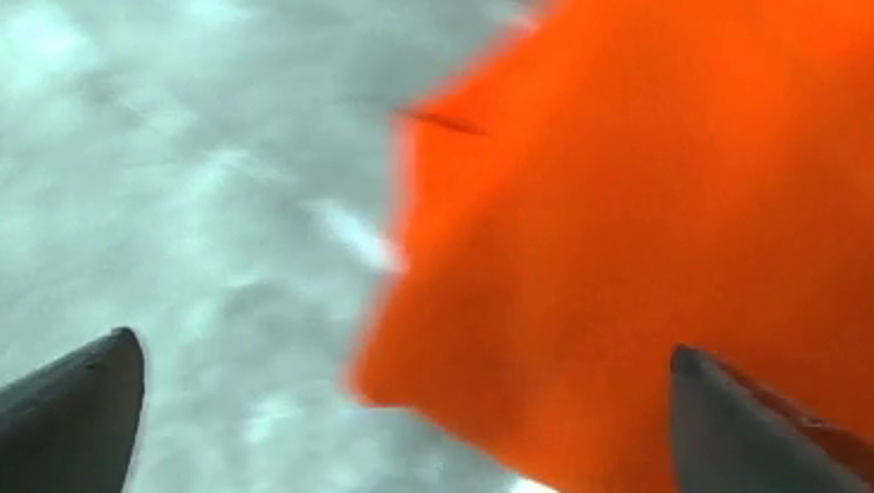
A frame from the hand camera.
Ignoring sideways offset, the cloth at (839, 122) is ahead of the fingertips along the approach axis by 0.048 metres.
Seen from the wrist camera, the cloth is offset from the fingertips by 0.080 metres to the right.
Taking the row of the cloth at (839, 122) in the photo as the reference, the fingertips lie below it.
